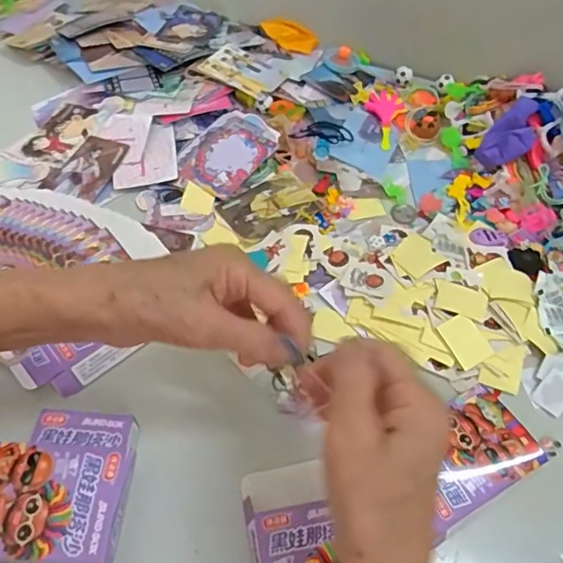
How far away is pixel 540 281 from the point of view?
0.43 metres

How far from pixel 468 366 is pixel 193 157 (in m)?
0.33

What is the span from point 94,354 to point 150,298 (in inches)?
6.54

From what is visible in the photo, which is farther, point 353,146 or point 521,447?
point 353,146

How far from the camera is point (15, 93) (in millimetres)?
683

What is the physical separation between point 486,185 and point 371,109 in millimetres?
155

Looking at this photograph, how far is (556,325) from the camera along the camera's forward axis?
0.41 meters

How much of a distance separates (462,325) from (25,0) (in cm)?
70.3

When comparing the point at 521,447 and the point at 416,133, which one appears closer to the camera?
the point at 521,447

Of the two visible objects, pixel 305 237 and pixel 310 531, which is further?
pixel 305 237

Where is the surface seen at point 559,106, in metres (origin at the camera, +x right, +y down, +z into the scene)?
(0.273, -0.171, 0.500)

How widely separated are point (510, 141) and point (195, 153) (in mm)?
312

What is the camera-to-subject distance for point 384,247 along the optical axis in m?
0.46

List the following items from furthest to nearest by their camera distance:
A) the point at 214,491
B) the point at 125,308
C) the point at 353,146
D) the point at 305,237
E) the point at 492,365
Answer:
the point at 353,146 > the point at 305,237 > the point at 492,365 > the point at 214,491 > the point at 125,308

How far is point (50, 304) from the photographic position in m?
0.26

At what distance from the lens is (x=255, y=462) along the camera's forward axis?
36.0 cm

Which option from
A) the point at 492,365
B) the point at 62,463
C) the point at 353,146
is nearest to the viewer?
the point at 62,463

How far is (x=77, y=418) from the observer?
0.35 m

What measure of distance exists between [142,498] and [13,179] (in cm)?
34.2

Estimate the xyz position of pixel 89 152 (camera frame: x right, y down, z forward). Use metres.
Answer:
(-0.198, -0.132, 0.525)

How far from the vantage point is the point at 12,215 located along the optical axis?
431mm

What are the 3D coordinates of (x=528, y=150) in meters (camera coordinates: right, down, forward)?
(0.243, -0.128, 0.502)

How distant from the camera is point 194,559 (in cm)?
33.1
